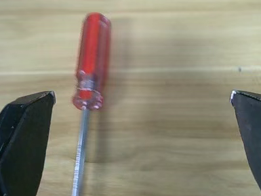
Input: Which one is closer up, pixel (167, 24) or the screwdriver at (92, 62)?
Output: the screwdriver at (92, 62)
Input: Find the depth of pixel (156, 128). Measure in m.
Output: 0.201 meters
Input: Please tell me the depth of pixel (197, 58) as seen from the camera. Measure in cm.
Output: 22.6 centimeters
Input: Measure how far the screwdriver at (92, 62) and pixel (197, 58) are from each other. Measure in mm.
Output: 89 millimeters
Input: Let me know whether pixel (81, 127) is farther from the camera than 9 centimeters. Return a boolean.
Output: true
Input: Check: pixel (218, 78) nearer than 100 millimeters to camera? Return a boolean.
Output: false
